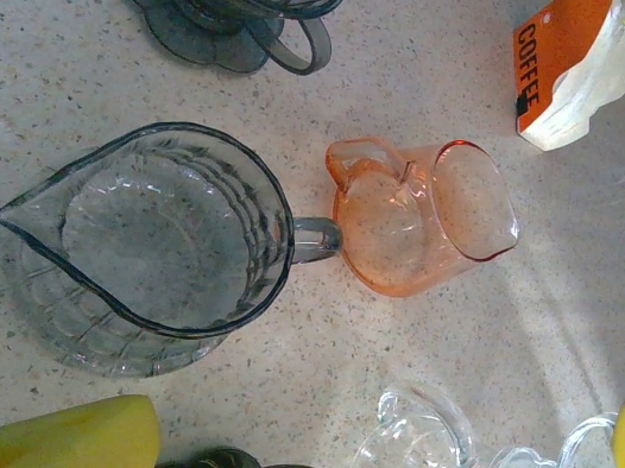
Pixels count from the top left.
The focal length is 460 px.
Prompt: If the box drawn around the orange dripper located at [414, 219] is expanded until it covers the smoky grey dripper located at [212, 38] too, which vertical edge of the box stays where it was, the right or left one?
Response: right

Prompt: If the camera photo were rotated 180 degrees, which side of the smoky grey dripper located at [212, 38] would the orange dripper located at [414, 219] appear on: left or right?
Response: left

